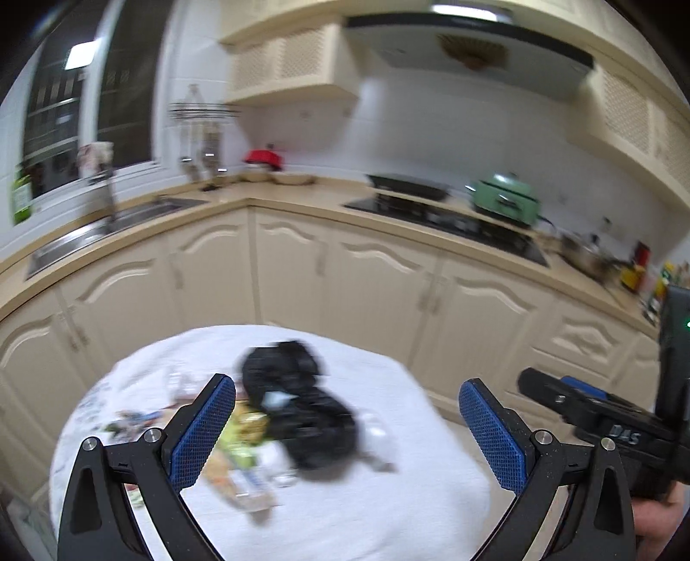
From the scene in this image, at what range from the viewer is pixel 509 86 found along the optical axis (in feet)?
2.98

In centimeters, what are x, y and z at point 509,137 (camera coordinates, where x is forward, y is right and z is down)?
(104.6, 81.1, -80.1)

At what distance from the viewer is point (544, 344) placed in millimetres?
829

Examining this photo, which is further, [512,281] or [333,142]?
[333,142]

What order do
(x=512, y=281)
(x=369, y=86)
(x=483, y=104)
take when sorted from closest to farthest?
1. (x=512, y=281)
2. (x=483, y=104)
3. (x=369, y=86)

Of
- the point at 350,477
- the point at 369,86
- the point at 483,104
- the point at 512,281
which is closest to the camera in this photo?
the point at 350,477

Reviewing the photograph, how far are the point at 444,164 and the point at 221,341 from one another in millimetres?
1364

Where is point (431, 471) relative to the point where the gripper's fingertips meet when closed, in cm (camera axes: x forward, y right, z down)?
(15.1, 10.4, 17.9)

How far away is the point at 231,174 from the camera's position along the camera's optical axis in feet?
4.96

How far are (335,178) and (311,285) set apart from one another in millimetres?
718

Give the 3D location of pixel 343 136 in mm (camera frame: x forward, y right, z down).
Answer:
(1516, -27, -997)

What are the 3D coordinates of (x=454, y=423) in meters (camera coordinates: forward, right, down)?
(1.120, 0.495, 0.584)

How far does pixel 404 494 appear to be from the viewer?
0.25 meters

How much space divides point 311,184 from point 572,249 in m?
1.40

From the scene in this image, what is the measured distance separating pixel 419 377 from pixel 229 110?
1.83 metres

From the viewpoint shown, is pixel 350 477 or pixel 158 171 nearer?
pixel 350 477

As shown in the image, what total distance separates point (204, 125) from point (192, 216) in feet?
2.60

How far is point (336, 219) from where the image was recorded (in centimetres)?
105.4

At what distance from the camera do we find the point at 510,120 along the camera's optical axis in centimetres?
100.0

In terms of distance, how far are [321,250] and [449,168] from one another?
81.5 centimetres

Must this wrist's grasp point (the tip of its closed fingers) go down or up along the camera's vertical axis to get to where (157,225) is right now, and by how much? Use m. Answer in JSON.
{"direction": "up", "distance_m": 0.287}

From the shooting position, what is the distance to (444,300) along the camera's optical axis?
1.00 metres

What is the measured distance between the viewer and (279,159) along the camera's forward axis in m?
1.68

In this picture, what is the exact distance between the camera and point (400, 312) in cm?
113.7

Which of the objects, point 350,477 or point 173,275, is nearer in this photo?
point 350,477

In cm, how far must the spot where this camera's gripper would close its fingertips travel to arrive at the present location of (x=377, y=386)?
30.0

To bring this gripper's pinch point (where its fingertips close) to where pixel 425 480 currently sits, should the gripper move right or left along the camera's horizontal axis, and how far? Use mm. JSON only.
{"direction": "right", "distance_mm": 94}
